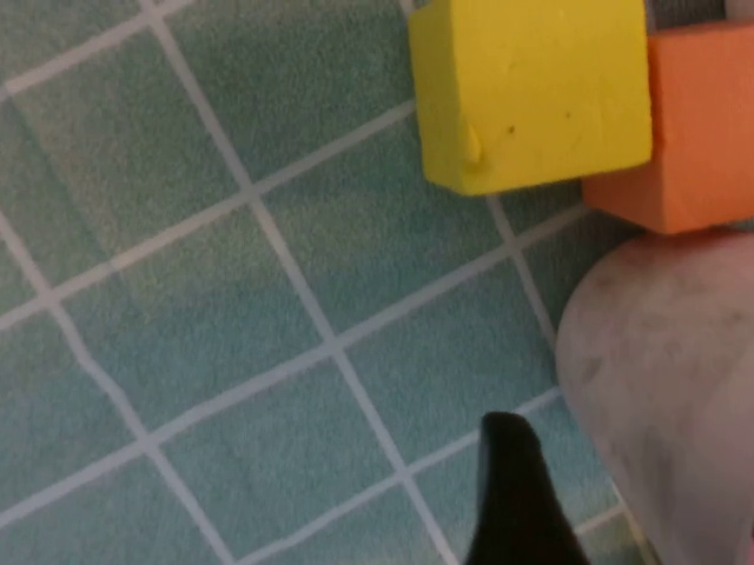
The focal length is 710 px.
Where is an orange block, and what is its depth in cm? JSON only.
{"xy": [696, 128], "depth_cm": 13.2}
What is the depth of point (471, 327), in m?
0.17
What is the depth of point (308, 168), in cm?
15.9
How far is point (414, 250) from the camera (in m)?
0.17
